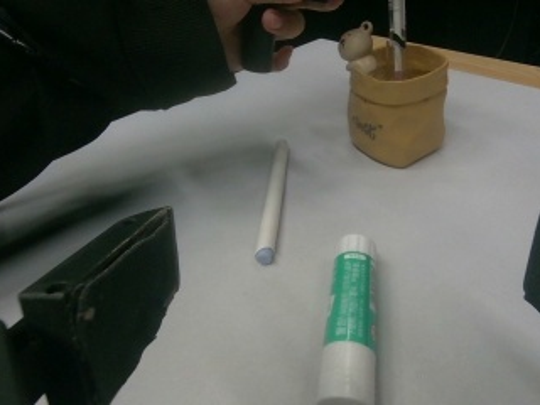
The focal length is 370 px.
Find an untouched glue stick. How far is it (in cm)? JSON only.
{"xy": [346, 378], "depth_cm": 15.7}
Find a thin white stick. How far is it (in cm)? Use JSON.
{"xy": [277, 176], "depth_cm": 30.9}
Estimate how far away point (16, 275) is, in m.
0.278
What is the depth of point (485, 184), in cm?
27.4
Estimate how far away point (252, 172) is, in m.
0.336
